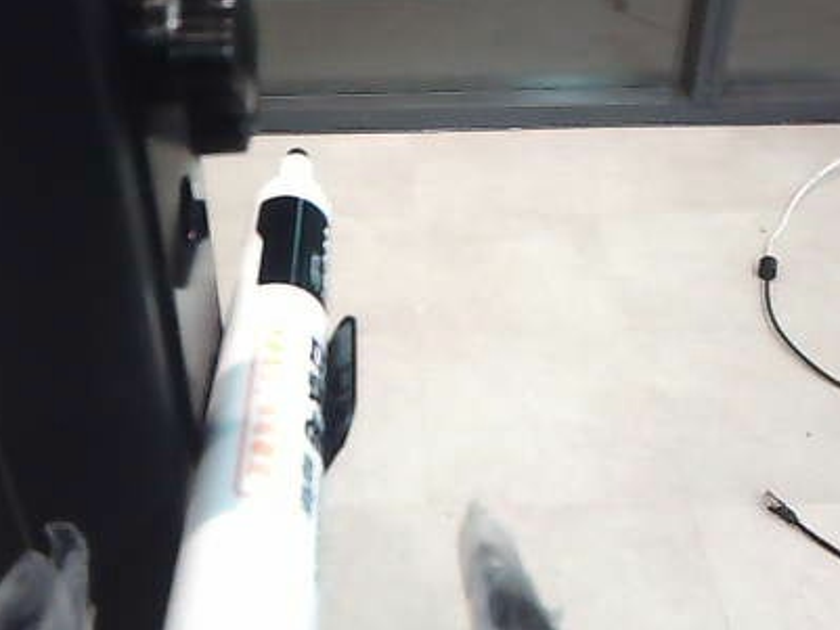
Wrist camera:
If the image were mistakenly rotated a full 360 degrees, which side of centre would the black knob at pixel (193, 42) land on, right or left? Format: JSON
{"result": "left"}
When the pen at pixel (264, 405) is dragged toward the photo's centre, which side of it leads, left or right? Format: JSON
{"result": "right"}
